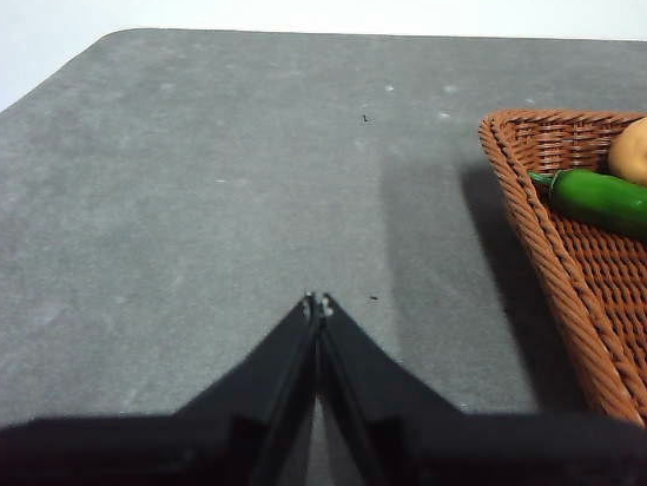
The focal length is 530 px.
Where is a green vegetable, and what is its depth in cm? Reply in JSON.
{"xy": [629, 209], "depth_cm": 30.4}
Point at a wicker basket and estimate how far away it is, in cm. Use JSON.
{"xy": [616, 290], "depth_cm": 28.5}
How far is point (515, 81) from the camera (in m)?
0.600
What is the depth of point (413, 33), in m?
0.751
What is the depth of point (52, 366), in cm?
26.0
